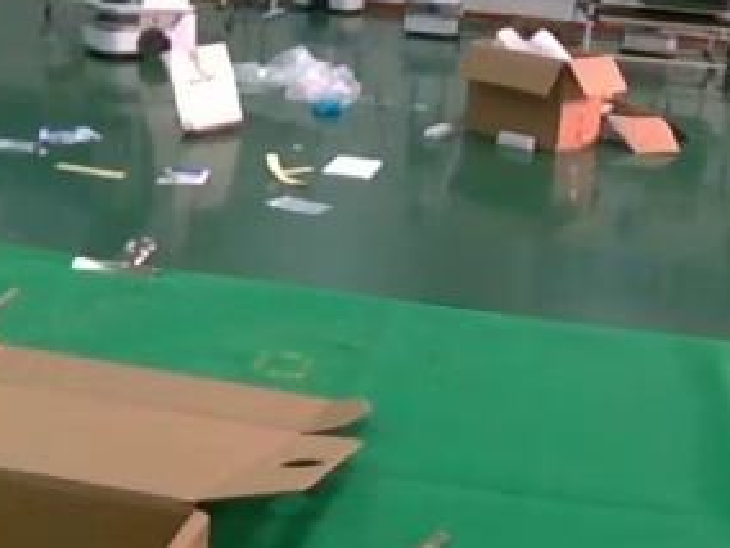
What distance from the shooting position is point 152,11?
5.734 meters

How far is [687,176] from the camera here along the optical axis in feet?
14.184

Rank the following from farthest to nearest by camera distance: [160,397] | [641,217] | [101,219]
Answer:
[641,217] > [101,219] > [160,397]

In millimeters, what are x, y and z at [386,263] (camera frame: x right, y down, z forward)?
(74, -32, 3132)

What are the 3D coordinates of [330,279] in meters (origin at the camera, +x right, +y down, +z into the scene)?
(-0.094, 0.015, 2.989)

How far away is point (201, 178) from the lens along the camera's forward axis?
12.490 ft

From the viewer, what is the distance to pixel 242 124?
15.245ft

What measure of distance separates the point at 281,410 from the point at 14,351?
0.207 m

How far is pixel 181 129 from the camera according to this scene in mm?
4466

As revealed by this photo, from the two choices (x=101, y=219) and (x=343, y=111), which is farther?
(x=343, y=111)

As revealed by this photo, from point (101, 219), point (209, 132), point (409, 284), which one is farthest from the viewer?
point (209, 132)

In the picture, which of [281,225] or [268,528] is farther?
[281,225]

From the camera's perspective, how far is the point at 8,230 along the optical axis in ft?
10.554

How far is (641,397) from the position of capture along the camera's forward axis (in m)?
0.725

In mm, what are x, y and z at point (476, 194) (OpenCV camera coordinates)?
(436, -308, 3882)

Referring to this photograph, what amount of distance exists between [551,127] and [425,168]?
0.668 meters

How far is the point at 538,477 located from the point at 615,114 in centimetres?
447.0

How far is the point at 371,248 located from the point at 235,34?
3.652 metres

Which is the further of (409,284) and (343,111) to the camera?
(343,111)

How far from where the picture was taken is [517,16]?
7.290 metres

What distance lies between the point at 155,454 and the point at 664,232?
3.255 metres

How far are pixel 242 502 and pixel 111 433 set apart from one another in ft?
0.284

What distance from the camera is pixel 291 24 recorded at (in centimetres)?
699.8
